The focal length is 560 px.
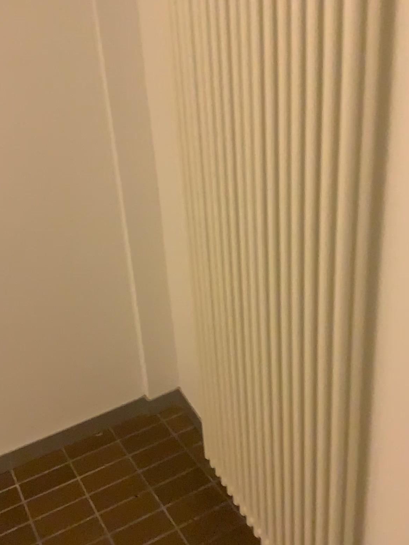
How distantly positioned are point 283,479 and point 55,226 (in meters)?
1.17

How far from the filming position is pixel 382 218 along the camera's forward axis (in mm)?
949

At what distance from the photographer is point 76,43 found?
1.82m

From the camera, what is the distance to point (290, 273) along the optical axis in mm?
1116

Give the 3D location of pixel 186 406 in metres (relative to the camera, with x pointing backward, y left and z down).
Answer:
(-2.44, 0.08, 0.59)

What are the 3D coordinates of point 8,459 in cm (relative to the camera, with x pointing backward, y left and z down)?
(-220, 77, 73)

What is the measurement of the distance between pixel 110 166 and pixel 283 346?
1087 mm

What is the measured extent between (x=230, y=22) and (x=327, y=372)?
71 cm

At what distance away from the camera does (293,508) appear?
1.35 m

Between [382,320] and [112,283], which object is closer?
[382,320]

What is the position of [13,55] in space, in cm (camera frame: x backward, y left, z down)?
(-174, 59, -67)

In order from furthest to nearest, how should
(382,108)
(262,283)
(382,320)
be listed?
(262,283), (382,320), (382,108)

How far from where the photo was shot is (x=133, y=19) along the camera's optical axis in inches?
72.1

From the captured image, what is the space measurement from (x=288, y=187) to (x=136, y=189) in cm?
114

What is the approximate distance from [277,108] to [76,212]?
46.1 inches

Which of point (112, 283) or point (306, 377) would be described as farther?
point (112, 283)

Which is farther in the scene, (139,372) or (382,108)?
(139,372)

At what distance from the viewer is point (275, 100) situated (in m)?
1.02

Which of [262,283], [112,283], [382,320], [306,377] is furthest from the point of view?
[112,283]

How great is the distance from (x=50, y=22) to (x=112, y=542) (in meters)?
1.69

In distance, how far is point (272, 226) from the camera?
114 centimetres

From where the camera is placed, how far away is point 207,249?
4.92 ft

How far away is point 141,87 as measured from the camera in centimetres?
195
